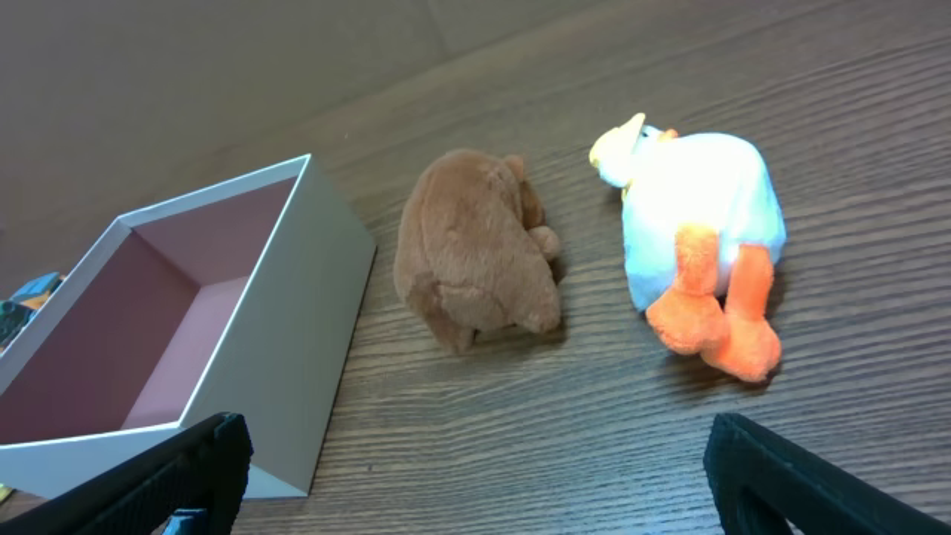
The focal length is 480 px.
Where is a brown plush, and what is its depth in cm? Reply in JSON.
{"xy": [473, 280], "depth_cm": 23.3}
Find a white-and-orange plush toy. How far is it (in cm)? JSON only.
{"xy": [705, 228], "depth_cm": 20.2}
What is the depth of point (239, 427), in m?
0.09
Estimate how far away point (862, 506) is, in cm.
5.9
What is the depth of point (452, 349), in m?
0.28
